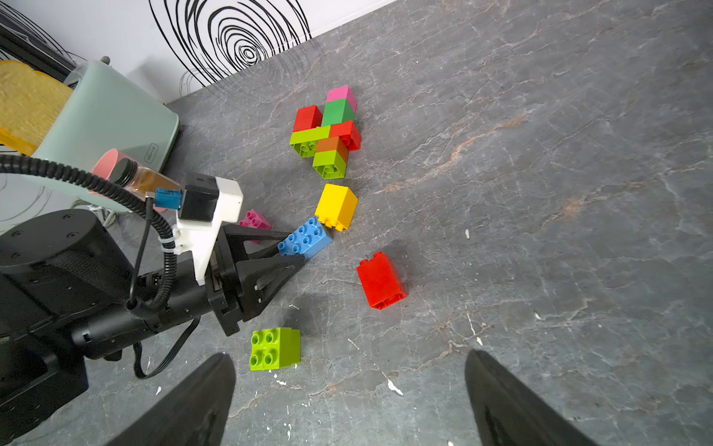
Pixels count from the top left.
Input: If the photo were a map with north at the top, would the lime brick near column 275, row 348 be north of the pink brick near column 255, row 220?
(1) yes
(2) no
Output: 2
Input: If the pink brick near column 255, row 220 and the lime brick near column 275, row 348 were slid sideways until both sat on one line of sight from the camera, which would block the view of the other, the pink brick near column 255, row 220 or the lime brick near column 275, row 348?
(1) the lime brick
(2) the pink brick
Output: 1
Input: In standard image coordinates, where y grows downward, which of the lime brick near column 275, row 348 or the pink brick near column 255, row 220 has the smaller y value?
(1) the lime brick
(2) the pink brick
Output: 2
